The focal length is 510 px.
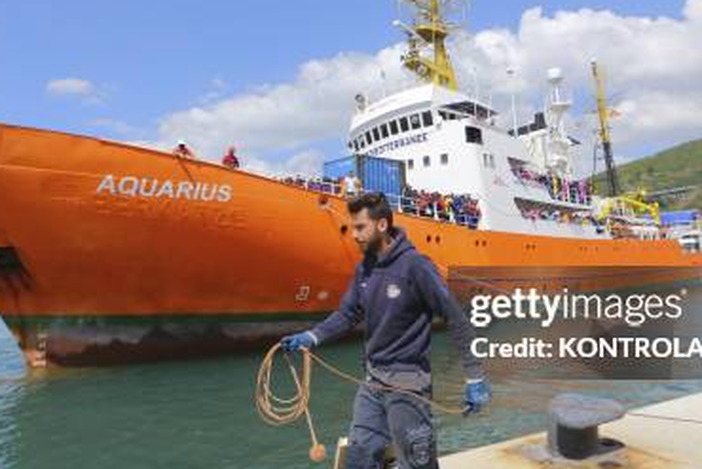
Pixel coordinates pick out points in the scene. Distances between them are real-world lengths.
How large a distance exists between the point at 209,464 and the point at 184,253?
4.94m

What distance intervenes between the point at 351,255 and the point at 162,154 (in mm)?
4768

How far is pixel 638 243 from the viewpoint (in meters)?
25.4

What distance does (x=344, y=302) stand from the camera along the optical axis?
9.59 ft

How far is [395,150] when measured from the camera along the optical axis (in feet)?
61.5

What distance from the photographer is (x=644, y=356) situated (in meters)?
12.0

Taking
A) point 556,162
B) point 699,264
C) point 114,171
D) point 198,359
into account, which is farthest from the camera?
point 699,264

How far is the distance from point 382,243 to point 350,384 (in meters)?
7.33

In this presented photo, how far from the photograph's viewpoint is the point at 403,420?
2.59 m

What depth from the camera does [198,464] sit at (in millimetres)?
5939

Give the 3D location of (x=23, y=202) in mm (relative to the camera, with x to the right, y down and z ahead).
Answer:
(-5669, -573, 8804)

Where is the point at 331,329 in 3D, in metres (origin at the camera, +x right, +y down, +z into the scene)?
(-0.11, 0.52, 2.93)

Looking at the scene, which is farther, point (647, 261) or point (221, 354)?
point (647, 261)

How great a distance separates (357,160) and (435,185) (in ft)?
12.0

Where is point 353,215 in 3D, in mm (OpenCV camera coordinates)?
(14, -108, 2763)

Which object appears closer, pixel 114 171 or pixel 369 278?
pixel 369 278

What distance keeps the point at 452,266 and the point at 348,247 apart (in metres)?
3.65

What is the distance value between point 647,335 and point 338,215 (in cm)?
1080

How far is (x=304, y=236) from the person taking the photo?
11196mm

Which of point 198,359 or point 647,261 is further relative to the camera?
point 647,261

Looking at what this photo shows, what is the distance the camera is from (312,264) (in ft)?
37.9

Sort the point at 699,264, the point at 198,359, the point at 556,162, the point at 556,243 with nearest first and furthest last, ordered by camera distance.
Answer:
1. the point at 198,359
2. the point at 556,243
3. the point at 556,162
4. the point at 699,264

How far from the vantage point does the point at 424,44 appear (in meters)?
22.5
